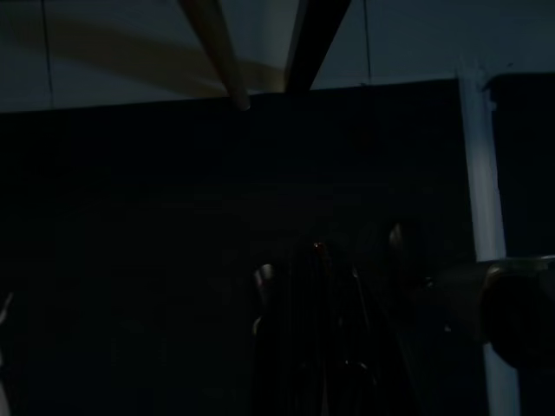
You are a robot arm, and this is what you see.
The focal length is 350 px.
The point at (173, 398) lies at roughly 25.6 inches from the camera.
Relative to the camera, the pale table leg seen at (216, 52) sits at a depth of 17.9 inches.
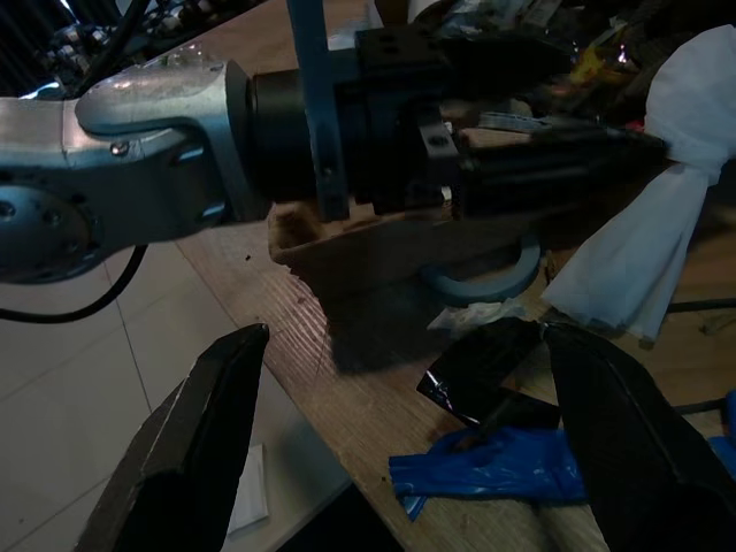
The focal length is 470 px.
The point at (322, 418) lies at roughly 8.2 inches from the camera.
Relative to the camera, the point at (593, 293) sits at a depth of 7.5 inches.
